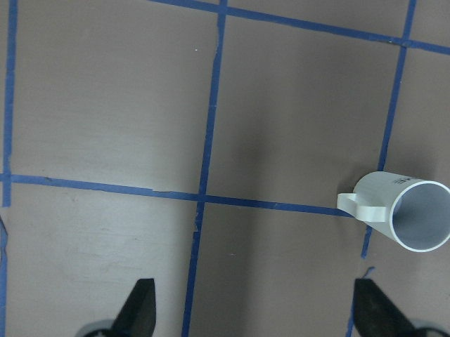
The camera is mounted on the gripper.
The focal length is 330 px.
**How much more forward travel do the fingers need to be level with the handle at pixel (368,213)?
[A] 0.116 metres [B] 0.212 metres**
B

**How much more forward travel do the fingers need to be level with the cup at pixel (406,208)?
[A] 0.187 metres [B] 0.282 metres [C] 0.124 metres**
B

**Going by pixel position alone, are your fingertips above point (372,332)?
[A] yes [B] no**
A

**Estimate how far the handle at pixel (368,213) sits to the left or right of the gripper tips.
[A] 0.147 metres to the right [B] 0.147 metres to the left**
A

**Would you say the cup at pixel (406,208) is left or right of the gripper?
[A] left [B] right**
B

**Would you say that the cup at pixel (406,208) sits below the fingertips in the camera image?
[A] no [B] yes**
A

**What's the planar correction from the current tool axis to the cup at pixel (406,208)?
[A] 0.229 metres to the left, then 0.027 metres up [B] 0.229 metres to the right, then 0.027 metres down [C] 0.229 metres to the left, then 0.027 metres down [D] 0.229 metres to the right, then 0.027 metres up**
B

